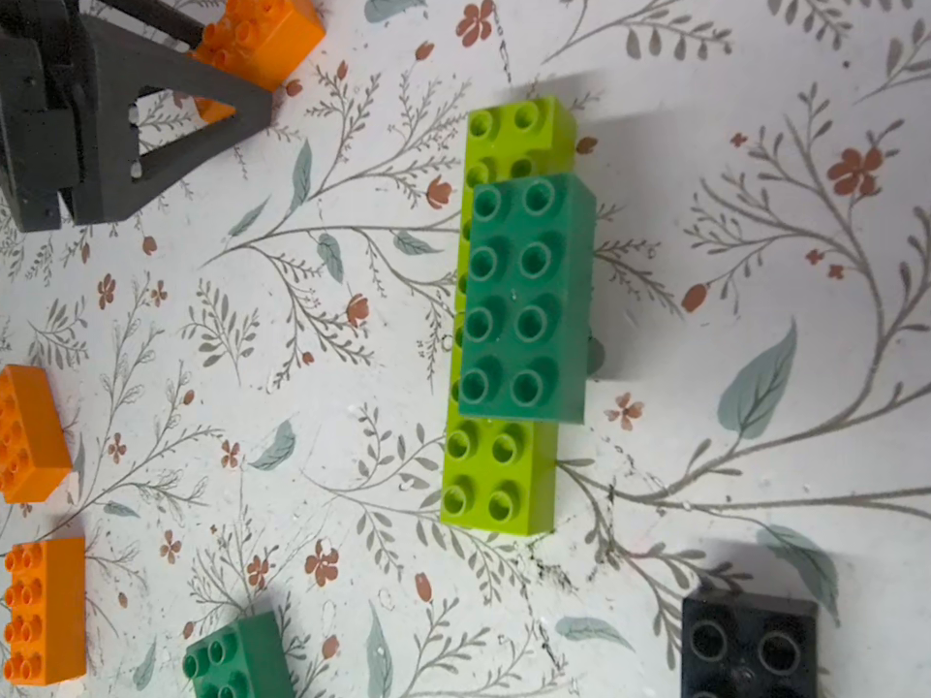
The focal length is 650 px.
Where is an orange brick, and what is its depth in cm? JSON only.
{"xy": [29, 456], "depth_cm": 33.5}
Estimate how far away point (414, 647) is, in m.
0.234
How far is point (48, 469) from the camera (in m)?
0.338
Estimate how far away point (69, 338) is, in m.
0.361
